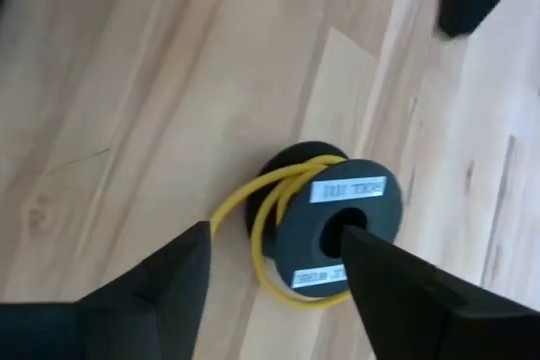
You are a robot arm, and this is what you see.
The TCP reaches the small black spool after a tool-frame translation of 1.2 centimetres right, 1.7 centimetres down and 2.3 centimetres forward.
